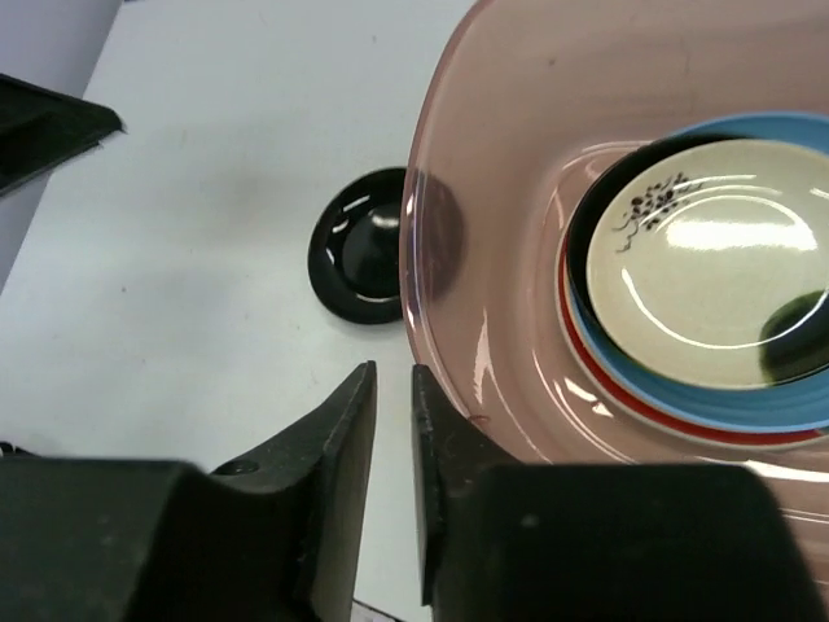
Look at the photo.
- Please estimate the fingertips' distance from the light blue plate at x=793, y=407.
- 24.3 cm
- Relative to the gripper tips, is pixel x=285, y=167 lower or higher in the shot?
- higher
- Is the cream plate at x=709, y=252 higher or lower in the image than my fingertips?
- higher
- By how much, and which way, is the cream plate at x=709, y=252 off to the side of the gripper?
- right: 18.1 cm
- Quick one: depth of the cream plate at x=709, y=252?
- 30.0 cm
